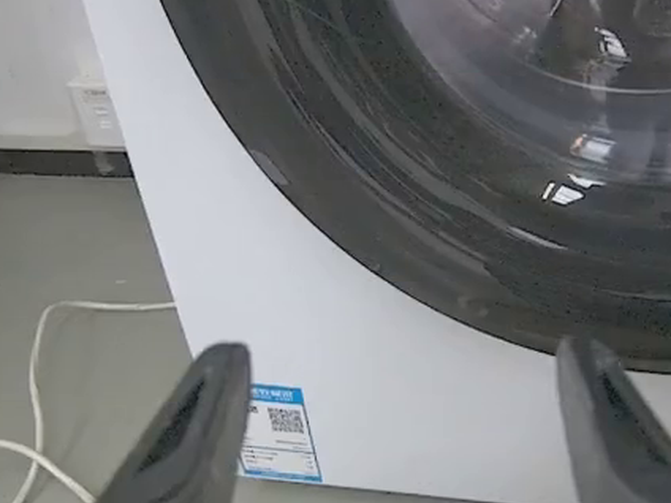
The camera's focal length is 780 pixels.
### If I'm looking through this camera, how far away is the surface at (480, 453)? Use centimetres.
approximately 54.9 centimetres

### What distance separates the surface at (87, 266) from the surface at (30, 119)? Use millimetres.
approximately 321 millimetres

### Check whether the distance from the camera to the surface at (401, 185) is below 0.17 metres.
nope

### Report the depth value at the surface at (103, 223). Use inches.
approximately 43.2 inches

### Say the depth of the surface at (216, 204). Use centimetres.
approximately 48.5 centimetres

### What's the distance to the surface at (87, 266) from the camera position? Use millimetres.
approximately 1012 millimetres

